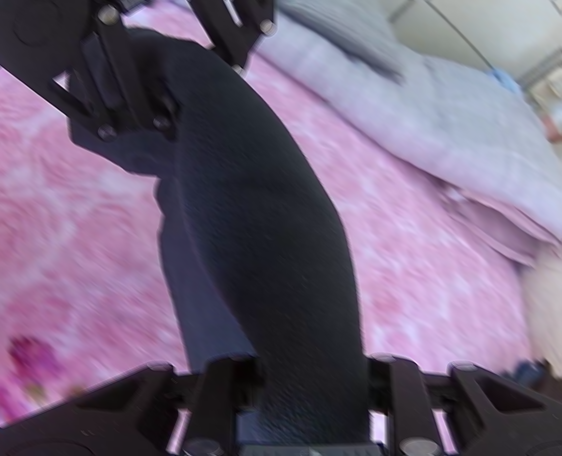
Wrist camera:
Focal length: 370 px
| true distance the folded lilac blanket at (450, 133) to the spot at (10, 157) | 93.5 centimetres |
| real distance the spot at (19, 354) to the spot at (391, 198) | 75.1 centimetres |
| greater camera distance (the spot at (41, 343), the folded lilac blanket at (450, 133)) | the folded lilac blanket at (450, 133) |
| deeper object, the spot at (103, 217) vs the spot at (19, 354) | the spot at (103, 217) |
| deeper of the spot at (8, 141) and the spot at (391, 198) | the spot at (391, 198) |
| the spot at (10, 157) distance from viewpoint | 36.8 centimetres |
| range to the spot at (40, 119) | 41.9 centimetres |
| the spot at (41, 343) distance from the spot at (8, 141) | 26.8 centimetres |
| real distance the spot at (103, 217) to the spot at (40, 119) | 18.6 centimetres |
